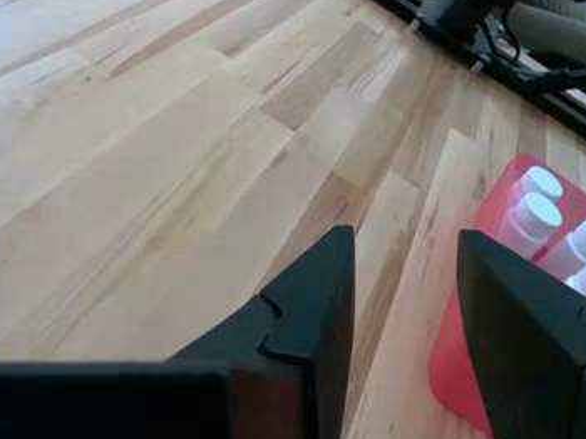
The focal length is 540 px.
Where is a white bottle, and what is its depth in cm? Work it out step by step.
Position in the image: (529, 223)
Edge pixels: (510, 209), (545, 238)
Apparent size = √((545 − 510)² + (238 − 209)²) = 45 px
Actual size ≈ 3.5 cm
Depth = focal length × actual size / apparent size = 540 × 3.5 / 45 = 42.0 cm
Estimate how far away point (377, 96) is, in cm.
59.4
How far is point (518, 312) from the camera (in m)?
0.075
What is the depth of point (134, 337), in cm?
28.3
